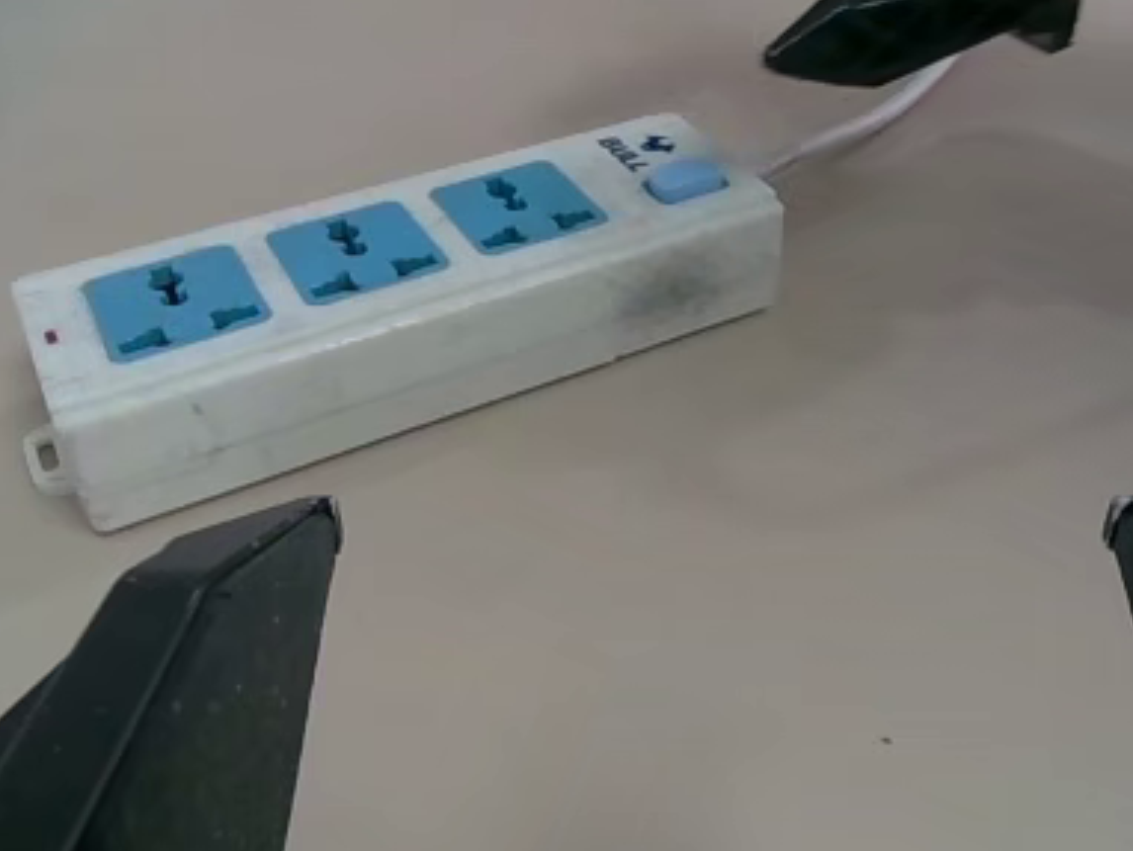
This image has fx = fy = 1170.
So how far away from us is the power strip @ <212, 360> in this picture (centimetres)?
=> 24.5
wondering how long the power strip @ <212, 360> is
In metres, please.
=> 0.174
